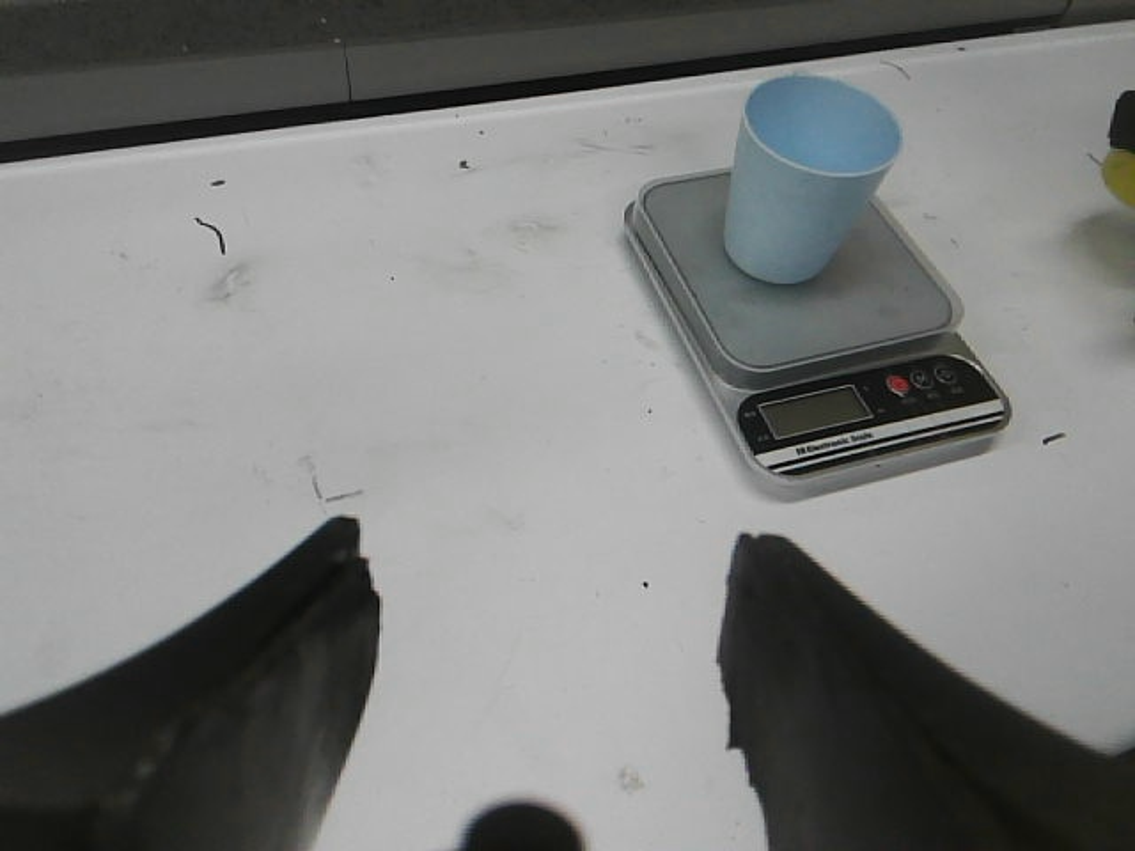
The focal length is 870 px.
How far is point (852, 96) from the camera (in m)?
0.427
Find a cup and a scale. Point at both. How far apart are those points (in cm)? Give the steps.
Cup: at (818, 140), depth: about 44.5 cm
Scale: at (841, 376), depth: about 44.3 cm
Offset across the image: about 12.1 cm
Depth offset = 44.5 - 44.3 = 0.2 cm
Distance = sqrt(offset across the image^2 + depth offset^2) = sqrt(12.1^2 + 0.2^2) = 12.1 cm
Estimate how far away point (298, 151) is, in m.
0.549
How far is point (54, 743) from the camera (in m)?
0.066
